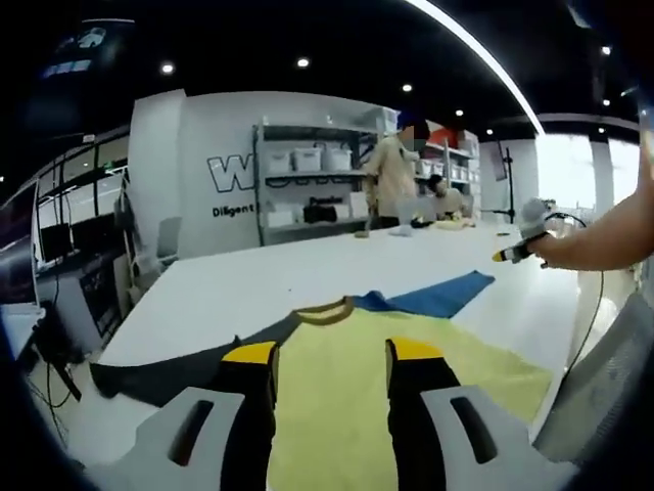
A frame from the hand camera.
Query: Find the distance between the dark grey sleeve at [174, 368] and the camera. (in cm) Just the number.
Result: 23.4
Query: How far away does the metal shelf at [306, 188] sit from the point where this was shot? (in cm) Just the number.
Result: 279.2
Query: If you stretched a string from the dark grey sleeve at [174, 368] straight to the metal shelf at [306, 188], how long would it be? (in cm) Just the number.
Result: 272.9
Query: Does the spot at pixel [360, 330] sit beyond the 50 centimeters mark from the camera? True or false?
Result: False
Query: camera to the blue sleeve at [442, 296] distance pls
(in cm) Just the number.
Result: 44.9
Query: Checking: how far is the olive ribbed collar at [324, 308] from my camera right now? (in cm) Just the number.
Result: 43.3
